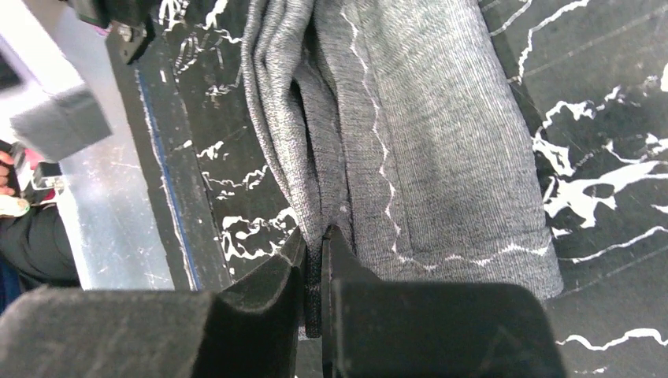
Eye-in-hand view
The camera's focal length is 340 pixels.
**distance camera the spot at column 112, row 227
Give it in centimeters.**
Looks like 50.9 centimeters.

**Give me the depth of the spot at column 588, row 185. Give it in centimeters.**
Depth: 13.6 centimeters.

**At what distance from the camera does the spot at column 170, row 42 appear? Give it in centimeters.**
Maybe 31.6 centimeters.

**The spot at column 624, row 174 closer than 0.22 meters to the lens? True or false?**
True

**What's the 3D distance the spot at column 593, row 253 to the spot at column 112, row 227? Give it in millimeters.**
They're about 577 millimeters apart.

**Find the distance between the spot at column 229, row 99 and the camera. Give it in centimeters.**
27.3 centimeters from the camera.

